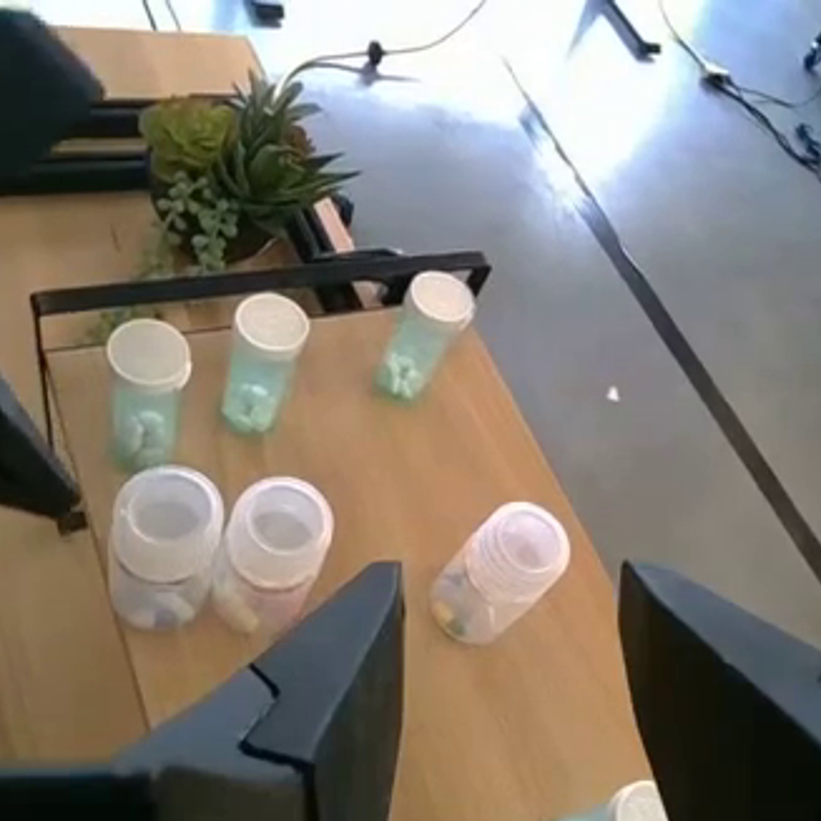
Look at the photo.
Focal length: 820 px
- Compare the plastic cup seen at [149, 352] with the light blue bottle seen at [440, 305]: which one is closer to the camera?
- The plastic cup.
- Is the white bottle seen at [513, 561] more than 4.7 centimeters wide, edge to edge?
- No.
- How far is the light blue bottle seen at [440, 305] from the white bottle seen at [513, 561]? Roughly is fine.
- 11 centimeters.
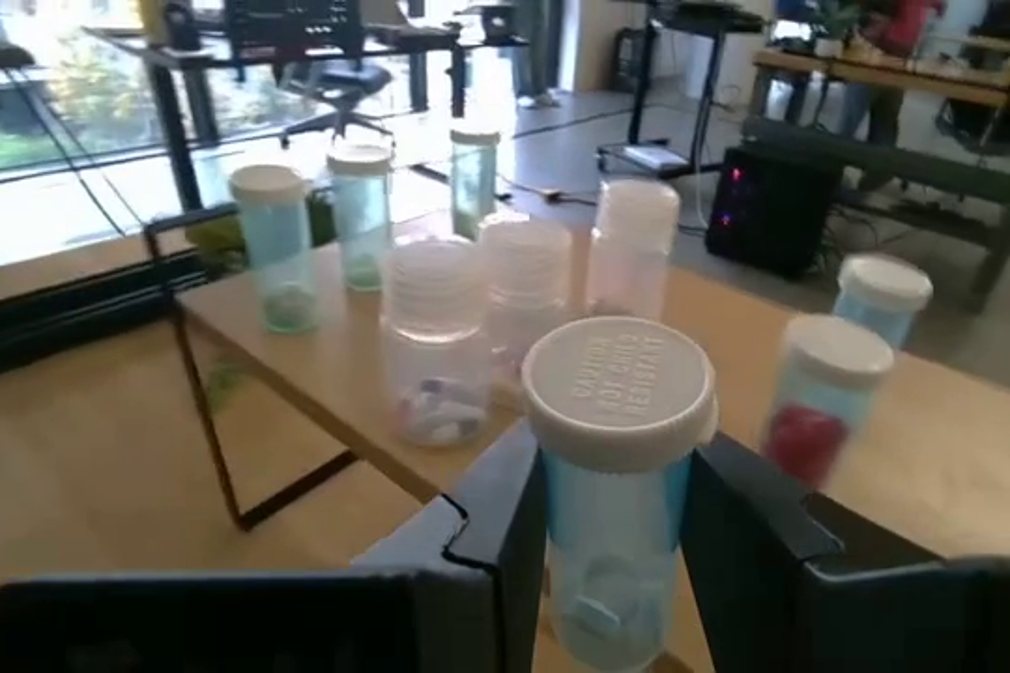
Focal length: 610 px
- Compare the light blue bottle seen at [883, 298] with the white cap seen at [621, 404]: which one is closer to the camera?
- The white cap.
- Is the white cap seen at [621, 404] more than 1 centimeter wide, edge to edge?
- Yes.
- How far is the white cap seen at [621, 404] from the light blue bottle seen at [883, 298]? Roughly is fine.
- 14 centimeters.
